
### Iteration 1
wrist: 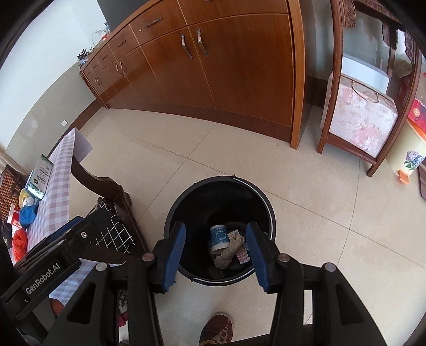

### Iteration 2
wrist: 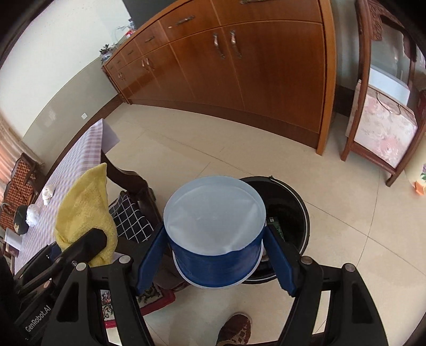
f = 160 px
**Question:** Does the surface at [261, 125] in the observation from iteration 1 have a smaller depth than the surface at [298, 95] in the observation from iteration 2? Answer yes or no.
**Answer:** no

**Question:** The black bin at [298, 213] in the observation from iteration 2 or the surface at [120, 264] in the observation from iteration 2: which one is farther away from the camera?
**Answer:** the black bin at [298, 213] in the observation from iteration 2

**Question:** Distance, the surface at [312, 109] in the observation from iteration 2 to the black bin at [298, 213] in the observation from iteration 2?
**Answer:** 42.9 cm

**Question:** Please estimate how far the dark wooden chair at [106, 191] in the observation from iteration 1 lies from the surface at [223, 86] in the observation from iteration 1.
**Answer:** 68.5 cm

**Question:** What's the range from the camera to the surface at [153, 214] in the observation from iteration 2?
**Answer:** 60.2 cm

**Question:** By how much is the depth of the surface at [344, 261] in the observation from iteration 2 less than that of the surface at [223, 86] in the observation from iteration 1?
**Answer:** 23.3 cm

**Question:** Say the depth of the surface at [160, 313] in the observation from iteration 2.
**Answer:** 45.7 cm

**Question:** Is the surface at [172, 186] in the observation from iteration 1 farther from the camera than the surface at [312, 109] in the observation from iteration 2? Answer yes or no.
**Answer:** yes

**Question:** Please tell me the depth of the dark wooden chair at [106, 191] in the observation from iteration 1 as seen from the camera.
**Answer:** 60.8 cm

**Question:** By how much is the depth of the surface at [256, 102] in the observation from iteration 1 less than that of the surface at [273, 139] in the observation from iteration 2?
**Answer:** 15.4 cm

